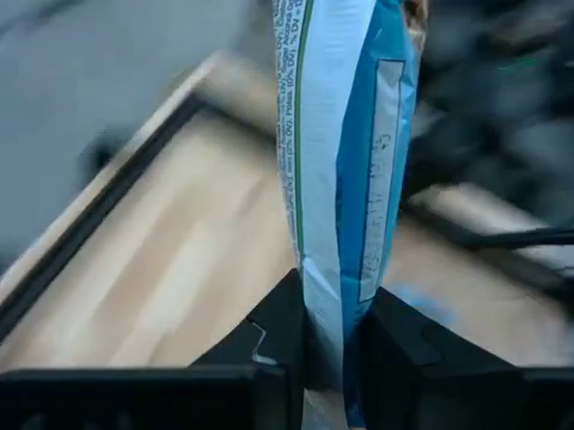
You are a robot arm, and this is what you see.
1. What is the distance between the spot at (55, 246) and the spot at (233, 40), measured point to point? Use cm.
212.4
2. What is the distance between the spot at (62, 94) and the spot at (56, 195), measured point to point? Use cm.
51.9
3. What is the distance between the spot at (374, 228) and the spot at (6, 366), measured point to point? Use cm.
40.6
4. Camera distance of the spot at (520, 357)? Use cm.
57.0
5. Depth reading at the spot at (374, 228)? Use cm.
7.2
